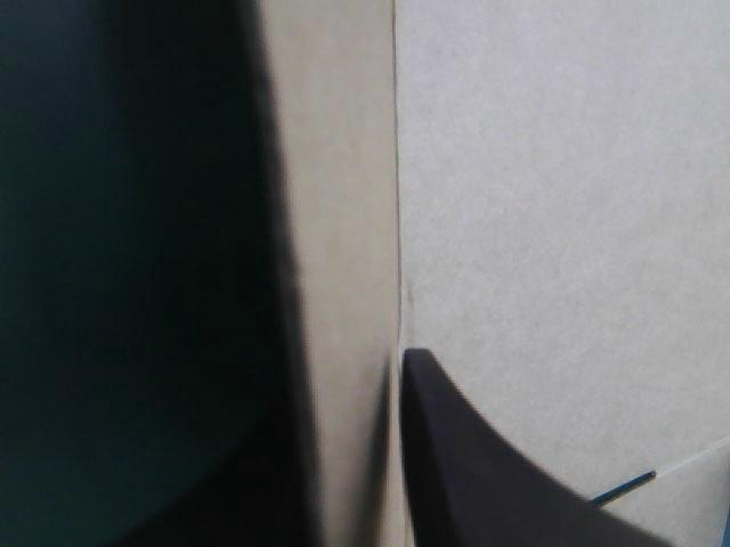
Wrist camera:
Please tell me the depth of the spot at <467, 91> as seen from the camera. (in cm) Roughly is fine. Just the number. 16
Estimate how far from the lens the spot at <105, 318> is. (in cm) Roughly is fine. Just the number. 13
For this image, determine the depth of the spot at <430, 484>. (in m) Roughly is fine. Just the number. 0.08
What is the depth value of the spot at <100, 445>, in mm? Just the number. 133
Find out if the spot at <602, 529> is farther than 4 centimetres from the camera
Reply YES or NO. YES
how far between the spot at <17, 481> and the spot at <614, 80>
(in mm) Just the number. 196
